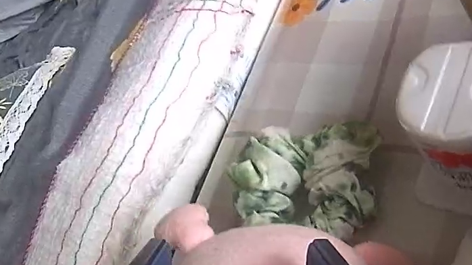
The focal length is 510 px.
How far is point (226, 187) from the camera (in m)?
0.320
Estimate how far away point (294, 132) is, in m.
0.312
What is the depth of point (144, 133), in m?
0.311
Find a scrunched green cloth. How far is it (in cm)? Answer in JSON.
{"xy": [274, 163], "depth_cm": 26.1}
